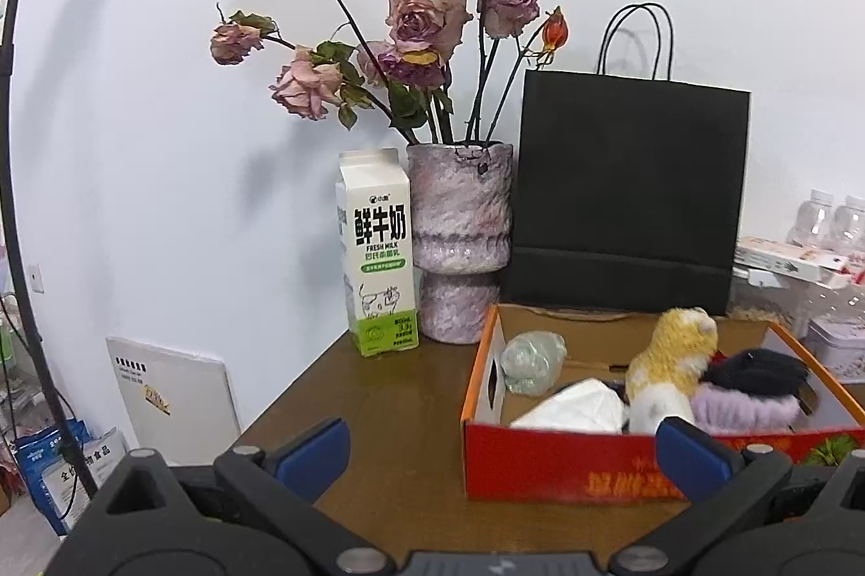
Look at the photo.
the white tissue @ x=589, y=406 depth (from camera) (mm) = 412
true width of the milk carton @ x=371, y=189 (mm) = 79
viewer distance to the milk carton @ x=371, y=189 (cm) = 49
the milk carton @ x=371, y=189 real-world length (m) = 0.23
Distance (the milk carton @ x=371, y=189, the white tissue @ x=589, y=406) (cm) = 32
